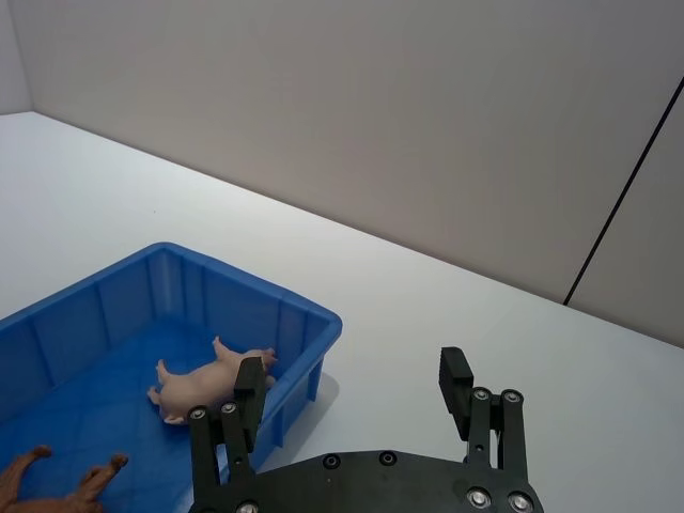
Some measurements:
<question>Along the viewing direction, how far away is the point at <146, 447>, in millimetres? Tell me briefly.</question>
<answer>From the viewpoint of this photo, the point at <146, 447> is 274 millimetres away.</answer>
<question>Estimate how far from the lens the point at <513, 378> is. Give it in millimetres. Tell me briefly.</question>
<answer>Measured from the camera, the point at <513, 378> is 380 millimetres away.</answer>
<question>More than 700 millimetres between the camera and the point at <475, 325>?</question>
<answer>no</answer>
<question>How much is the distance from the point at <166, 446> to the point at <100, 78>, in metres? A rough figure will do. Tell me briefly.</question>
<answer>The real-world distance between the point at <166, 446> and the point at <100, 78> is approximately 0.64 metres.</answer>
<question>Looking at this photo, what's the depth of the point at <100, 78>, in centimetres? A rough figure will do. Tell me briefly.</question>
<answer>In this image, the depth of the point at <100, 78> is roughly 68 centimetres.</answer>
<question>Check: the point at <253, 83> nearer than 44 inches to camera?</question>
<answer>yes</answer>
